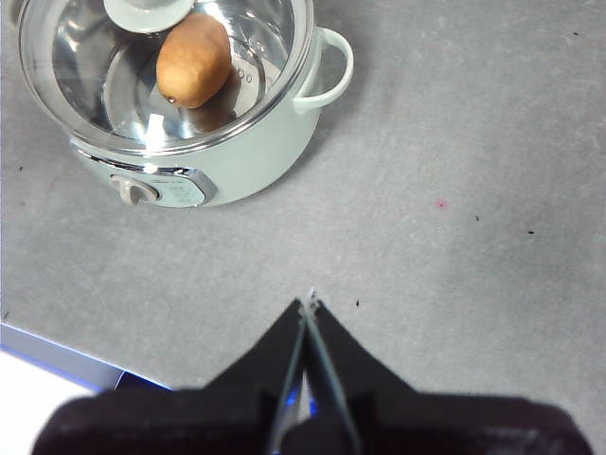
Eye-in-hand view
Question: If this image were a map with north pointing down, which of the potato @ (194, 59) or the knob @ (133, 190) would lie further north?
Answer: The knob

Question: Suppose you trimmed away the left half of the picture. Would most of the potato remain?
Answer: No

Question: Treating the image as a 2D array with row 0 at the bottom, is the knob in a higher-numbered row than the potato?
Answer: No

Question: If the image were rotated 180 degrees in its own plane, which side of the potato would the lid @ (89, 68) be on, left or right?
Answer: Right

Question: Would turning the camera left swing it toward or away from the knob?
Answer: Toward

